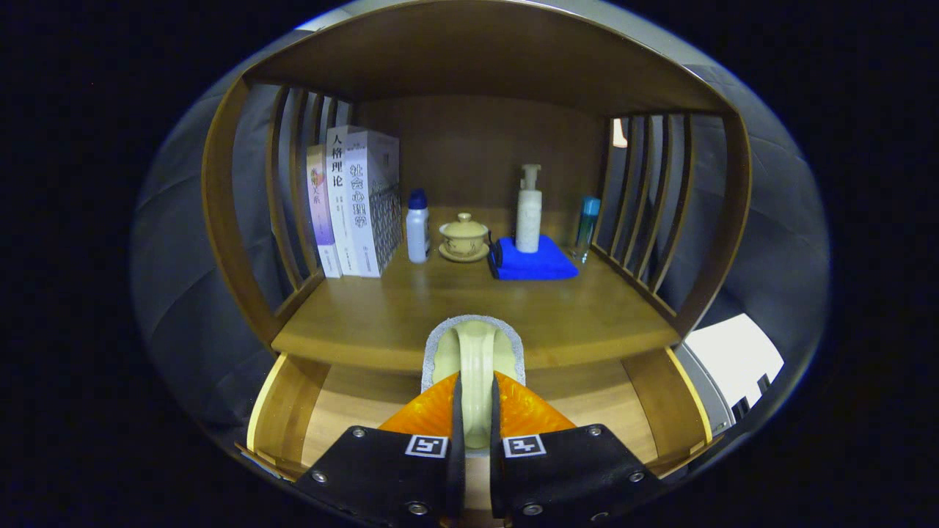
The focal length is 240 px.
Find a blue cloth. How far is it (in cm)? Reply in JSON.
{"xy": [546, 265], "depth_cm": 37.2}
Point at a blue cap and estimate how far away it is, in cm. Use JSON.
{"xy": [419, 199], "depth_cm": 34.8}
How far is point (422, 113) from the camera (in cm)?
35.3
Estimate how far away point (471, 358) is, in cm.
14.2
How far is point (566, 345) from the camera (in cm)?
24.0
